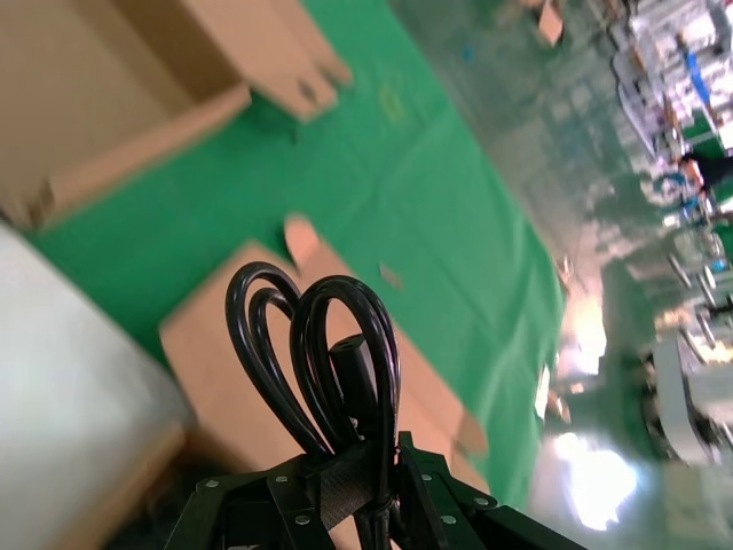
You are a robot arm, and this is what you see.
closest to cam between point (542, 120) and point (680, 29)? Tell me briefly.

Looking at point (542, 120) and point (680, 29), what sits nearer the lens is point (542, 120).

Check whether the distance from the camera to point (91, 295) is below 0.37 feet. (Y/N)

N

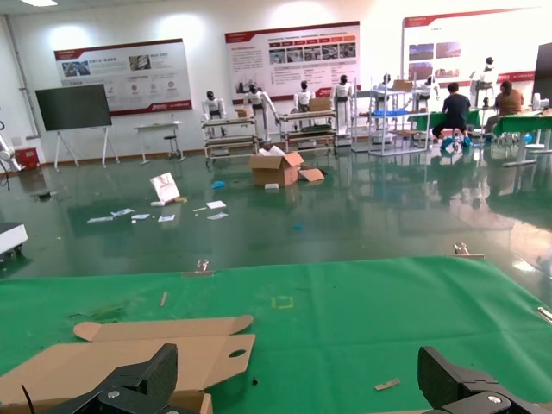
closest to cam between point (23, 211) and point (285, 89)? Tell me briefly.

Looking at point (23, 211) and point (285, 89), what sits nearer the lens is point (23, 211).

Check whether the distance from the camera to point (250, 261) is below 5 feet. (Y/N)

N

